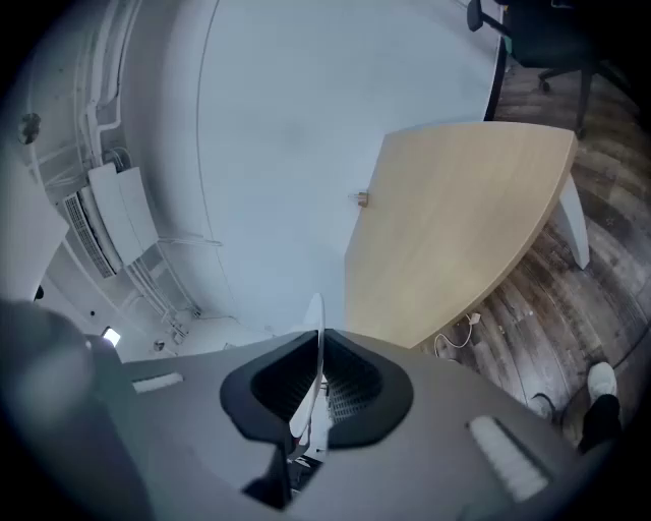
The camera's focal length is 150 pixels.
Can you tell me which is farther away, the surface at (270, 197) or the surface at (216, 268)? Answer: The surface at (216, 268), it's more distant.
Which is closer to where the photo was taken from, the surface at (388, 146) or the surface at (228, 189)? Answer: It looks like the surface at (388, 146) is nearer.
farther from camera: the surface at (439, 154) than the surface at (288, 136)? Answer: No.
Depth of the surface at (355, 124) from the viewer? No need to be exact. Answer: Maybe 78 cm.
